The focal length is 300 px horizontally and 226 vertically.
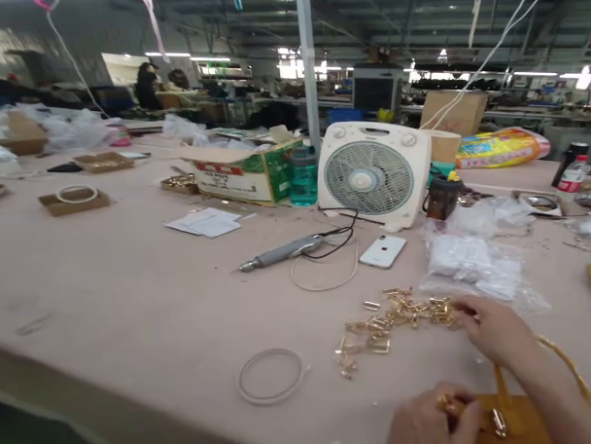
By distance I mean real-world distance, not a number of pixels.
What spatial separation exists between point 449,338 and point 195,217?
2.577 feet

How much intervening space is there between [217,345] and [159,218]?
60.0 centimetres

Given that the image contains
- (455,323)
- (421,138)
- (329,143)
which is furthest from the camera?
(329,143)

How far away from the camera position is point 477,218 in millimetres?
725

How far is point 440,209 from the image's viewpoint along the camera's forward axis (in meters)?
0.75

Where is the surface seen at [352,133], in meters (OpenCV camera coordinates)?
(0.149, -0.309, 0.760)

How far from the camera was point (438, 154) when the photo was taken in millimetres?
1106

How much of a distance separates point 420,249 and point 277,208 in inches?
19.09

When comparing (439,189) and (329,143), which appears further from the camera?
(329,143)

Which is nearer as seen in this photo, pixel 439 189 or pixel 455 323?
pixel 455 323

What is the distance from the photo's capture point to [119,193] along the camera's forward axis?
123.2 cm

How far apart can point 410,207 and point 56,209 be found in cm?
105.4

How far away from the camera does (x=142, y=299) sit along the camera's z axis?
2.220ft

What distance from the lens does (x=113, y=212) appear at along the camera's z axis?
1085mm

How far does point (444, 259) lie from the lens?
0.59m

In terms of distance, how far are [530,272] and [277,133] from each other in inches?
32.07

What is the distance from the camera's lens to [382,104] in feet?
14.32

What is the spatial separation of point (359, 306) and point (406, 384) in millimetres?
174

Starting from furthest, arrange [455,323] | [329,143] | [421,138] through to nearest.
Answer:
1. [329,143]
2. [421,138]
3. [455,323]

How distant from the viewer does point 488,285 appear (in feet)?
1.78

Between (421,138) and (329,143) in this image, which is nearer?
(421,138)

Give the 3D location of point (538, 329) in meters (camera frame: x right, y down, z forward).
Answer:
(0.394, 0.237, 0.442)

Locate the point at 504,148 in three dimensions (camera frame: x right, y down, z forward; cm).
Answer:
(108.3, -50.7, 133.9)
